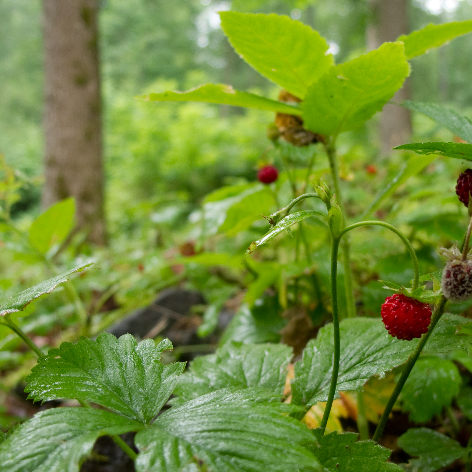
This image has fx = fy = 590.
Depth of the large green leaf located at (226, 451) from the viewer?
A: 10.1 centimetres B: 4.7 centimetres
A
What length does the green sepal on berry located at (414, 292) have?
1.2 centimetres
In this picture, how far from the camera is the green sepal on berry located at (414, 292)?
A: 7.2 centimetres B: 11.6 centimetres C: 30.2 centimetres D: 18.7 centimetres
B
